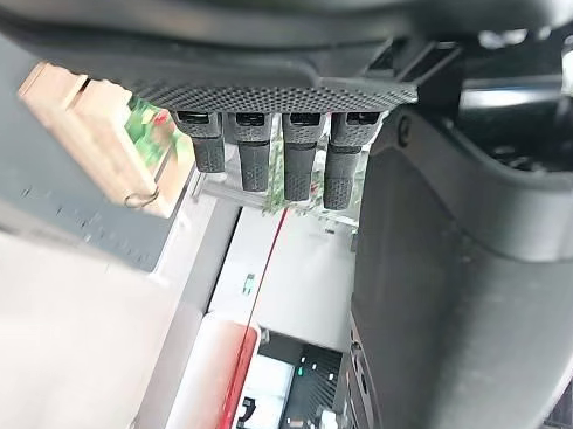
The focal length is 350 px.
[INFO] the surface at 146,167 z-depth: 64.2 cm
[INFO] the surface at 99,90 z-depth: 44.5 cm
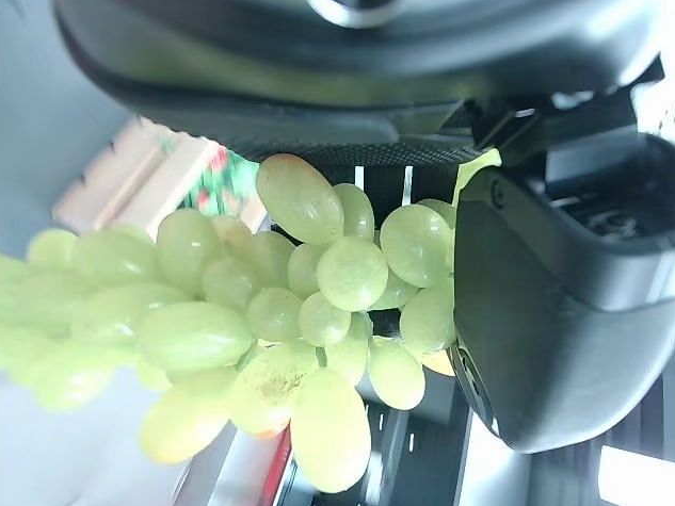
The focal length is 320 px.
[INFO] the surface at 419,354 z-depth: 11.0 cm
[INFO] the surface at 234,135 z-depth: 6.3 cm
